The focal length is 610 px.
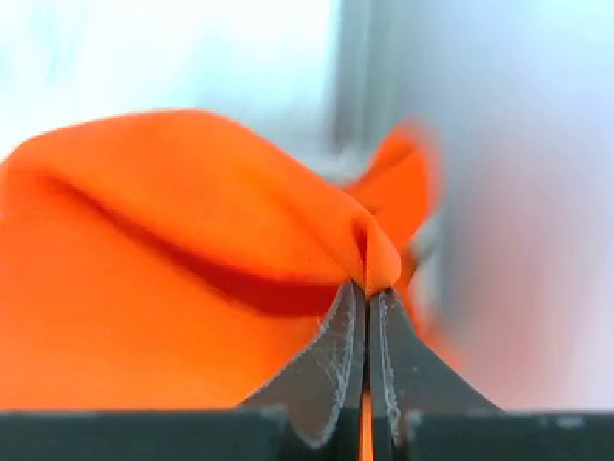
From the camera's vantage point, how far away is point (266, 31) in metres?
0.495

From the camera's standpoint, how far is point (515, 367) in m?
0.390

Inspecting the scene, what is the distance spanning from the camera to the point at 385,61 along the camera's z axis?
552 millimetres

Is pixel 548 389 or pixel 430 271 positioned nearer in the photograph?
pixel 548 389

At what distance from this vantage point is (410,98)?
521 millimetres

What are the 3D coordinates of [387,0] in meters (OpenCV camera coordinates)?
(0.075, -0.212, 0.548)

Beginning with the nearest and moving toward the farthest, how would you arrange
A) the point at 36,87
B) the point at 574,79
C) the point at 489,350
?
1. the point at 574,79
2. the point at 489,350
3. the point at 36,87

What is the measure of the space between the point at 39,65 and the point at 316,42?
211 mm

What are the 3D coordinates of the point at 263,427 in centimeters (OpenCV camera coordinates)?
(-0.2, 1.2, 3.6)

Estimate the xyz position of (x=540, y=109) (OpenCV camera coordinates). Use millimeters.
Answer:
(147, -76, 365)

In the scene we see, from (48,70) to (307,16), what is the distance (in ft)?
0.663

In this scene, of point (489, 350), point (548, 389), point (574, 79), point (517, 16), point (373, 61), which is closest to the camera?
point (574, 79)

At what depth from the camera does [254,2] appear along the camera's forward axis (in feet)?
1.603

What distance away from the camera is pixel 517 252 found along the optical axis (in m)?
0.388

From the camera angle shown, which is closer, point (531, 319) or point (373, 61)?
point (531, 319)

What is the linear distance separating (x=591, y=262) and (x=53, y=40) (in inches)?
15.43

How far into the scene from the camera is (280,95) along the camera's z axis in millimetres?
505

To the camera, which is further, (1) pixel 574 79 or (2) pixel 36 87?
(2) pixel 36 87

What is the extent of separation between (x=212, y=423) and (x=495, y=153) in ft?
1.322

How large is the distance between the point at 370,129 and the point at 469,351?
22.2 cm

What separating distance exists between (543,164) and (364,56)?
0.786ft

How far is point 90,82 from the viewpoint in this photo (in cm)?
45.9

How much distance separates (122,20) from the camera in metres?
0.460
